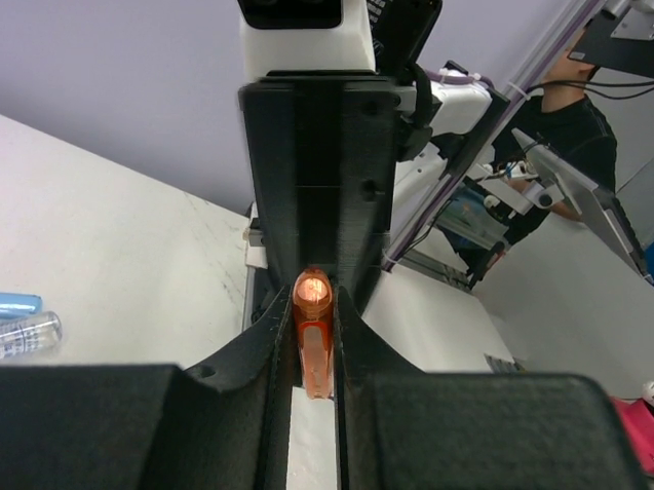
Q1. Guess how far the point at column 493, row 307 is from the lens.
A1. 2393 millimeters

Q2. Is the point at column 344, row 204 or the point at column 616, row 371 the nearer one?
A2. The point at column 344, row 204

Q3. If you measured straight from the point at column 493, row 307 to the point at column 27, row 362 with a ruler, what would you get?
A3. 2418 millimeters

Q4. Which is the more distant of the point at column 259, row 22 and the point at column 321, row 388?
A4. The point at column 259, row 22

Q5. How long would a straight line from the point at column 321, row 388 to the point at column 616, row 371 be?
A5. 2244 millimeters

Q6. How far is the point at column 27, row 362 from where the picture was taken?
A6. 354 millimeters

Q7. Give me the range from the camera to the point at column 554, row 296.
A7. 2127 millimeters

